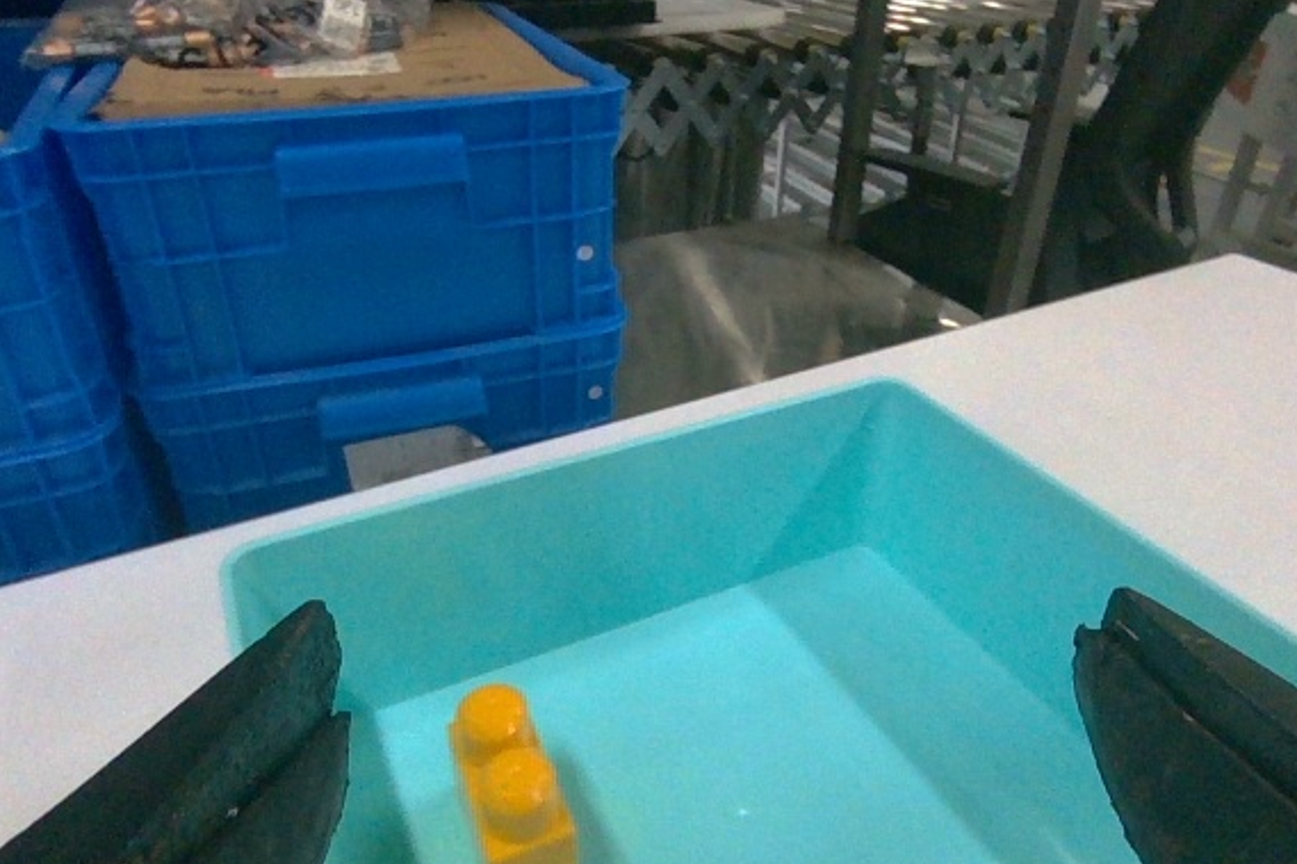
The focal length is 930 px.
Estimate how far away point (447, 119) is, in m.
0.53
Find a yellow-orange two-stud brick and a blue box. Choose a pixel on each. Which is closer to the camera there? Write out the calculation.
Yellow-orange two-stud brick: pixel (516, 828), depth ≈ 30.0 cm
Blue box: pixel (641, 498), depth ≈ 41.8 cm
Depths: 30.0 < 41.8
Closer: yellow-orange two-stud brick
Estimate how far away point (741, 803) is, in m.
0.36
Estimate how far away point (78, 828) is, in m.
0.07
